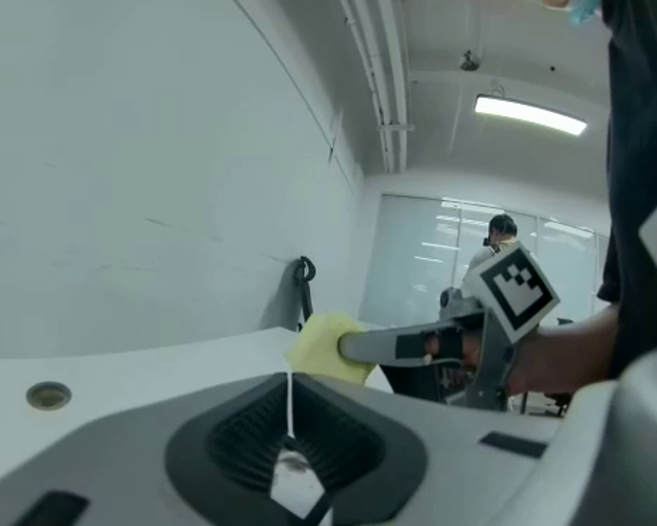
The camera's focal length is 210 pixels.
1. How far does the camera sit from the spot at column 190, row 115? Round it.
57 centimeters, roughly.
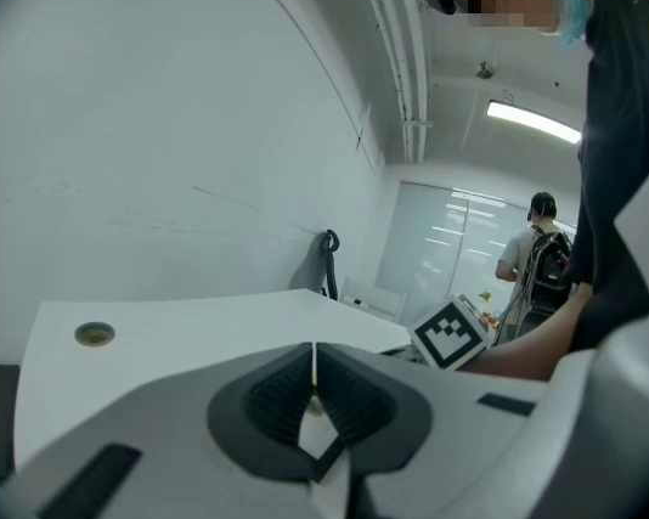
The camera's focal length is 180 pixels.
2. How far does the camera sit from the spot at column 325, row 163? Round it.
120 centimeters, roughly.
